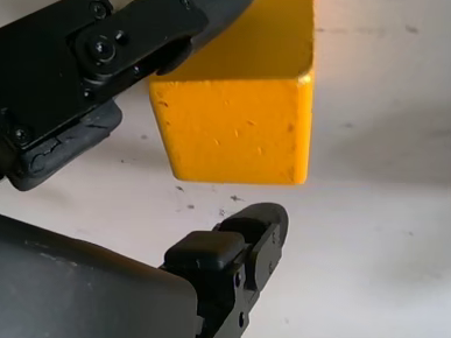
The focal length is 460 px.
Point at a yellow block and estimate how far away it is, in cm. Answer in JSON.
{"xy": [233, 110], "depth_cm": 13.3}
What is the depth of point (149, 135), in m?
0.22
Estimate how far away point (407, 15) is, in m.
0.15
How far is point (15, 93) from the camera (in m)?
0.08
